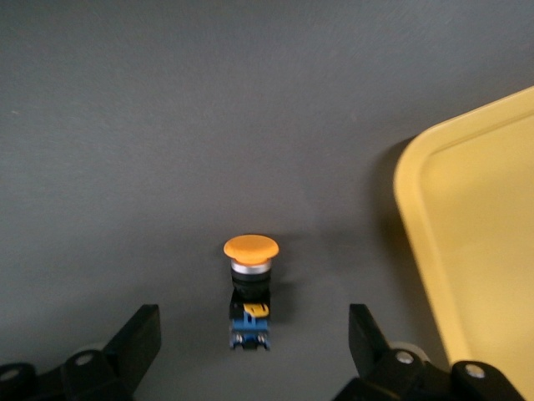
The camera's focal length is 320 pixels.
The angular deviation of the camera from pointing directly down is 13°.
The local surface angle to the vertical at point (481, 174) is 88°.
